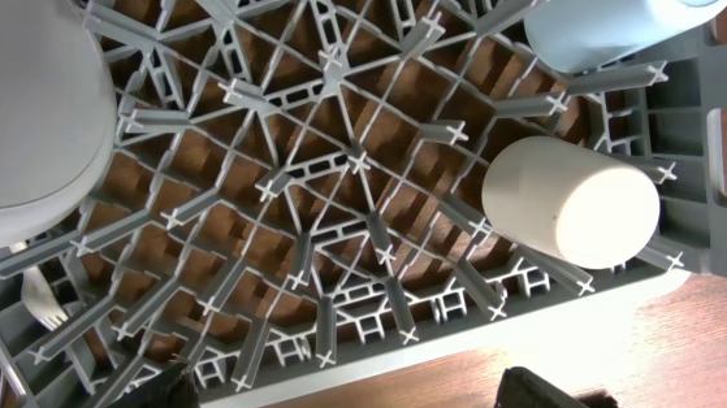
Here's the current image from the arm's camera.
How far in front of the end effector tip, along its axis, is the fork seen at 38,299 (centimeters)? 18.0 centimeters
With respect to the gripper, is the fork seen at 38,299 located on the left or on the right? left
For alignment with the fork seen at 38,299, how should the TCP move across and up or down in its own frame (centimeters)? 22.5 centimeters to the left, then 9.8 centimeters down
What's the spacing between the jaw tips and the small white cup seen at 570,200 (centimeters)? 17.5 centimeters
